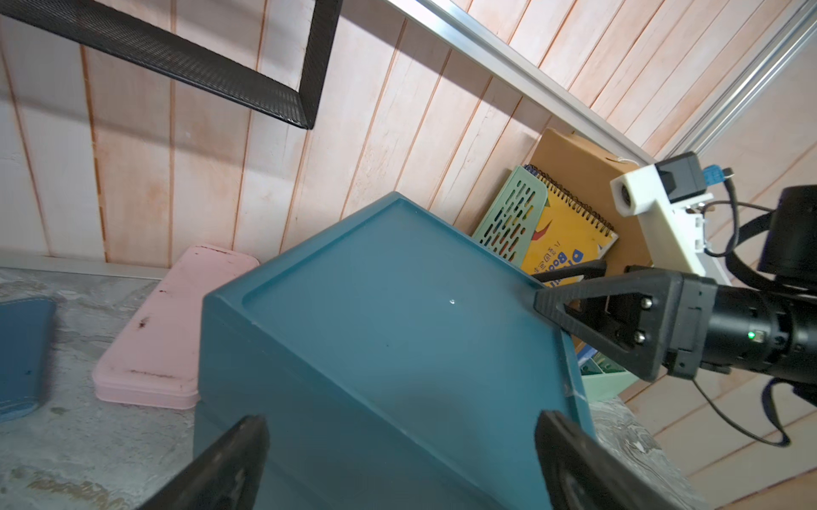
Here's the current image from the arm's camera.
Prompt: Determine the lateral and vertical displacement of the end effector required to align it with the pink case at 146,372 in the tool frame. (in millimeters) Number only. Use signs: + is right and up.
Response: [-227, -110]

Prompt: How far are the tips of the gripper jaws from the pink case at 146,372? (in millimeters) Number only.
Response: 280

